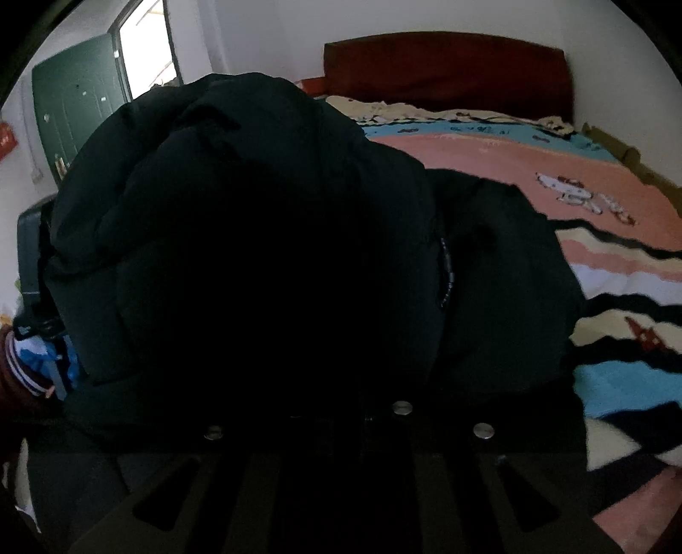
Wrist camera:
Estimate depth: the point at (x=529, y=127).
It's 31.4 in away.
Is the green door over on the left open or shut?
The green door looks open, with bright light showing beside it.
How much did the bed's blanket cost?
Can't tell from the photo.
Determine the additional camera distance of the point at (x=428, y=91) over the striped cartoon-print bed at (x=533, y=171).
My estimate is 23.9 in.
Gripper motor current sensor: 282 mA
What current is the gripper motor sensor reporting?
282 mA
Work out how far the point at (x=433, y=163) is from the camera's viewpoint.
Roughly 22.3 in from the viewpoint.
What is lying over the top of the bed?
A colourful striped blanket with cartoon prints is spread on the bed.
